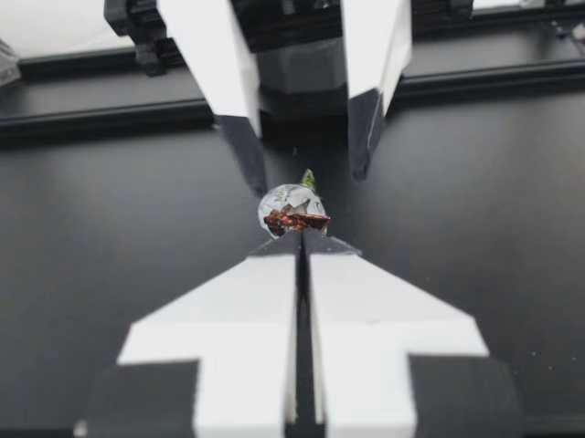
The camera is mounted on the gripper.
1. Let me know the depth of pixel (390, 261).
approximately 43.8 cm
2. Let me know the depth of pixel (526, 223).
approximately 45.4 cm
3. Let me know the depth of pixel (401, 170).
approximately 52.6 cm
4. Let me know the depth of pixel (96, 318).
approximately 42.7 cm
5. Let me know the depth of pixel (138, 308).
approximately 43.0 cm
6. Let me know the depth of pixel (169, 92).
approximately 69.9 cm
